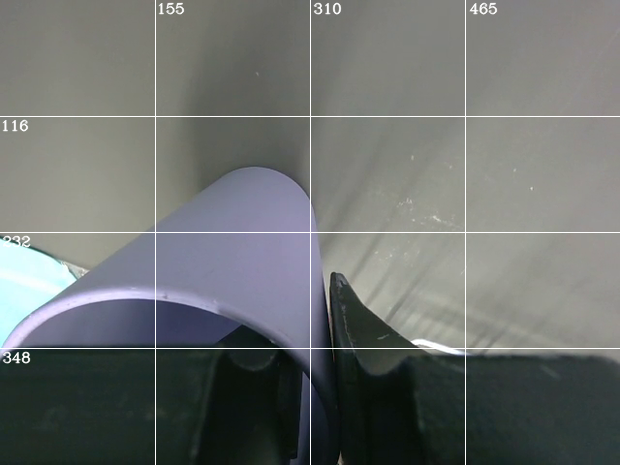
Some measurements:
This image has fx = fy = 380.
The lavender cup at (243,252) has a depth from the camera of 0.109 m.
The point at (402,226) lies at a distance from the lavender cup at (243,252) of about 0.118 m.
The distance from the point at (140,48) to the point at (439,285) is 0.197 m.
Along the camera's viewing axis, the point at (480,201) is 0.197 m out.
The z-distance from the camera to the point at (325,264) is 0.219 m.
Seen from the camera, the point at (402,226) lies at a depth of 0.205 m.
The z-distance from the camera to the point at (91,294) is 0.082 m.
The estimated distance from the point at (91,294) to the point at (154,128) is 0.124 m.
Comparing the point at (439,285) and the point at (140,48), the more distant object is the point at (439,285).
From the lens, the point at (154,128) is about 0.184 m away.
